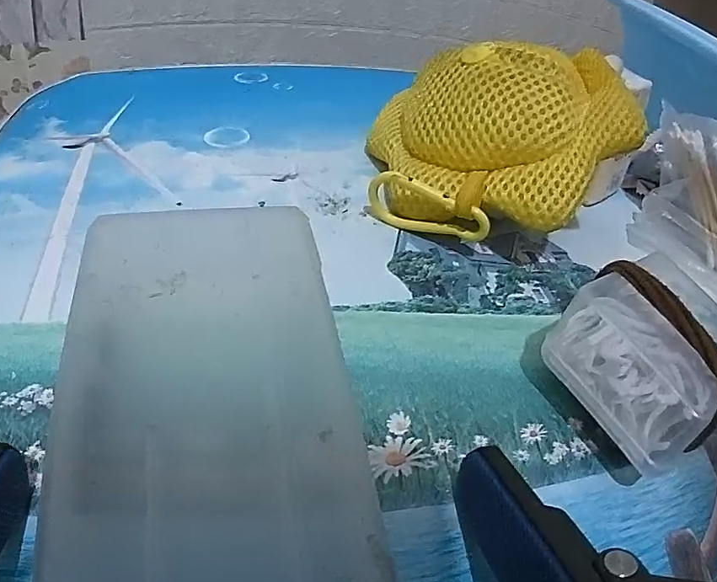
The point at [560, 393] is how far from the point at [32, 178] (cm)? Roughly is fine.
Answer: I'd say 22 cm.
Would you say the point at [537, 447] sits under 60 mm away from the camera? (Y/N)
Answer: N
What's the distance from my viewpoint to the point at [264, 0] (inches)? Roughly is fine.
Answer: Around 25 in.
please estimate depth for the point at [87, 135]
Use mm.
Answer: The camera is 216 mm from the point at [87, 135].
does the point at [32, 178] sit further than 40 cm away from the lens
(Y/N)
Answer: N
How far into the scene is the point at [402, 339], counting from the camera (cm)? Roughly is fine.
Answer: Close to 15 cm.
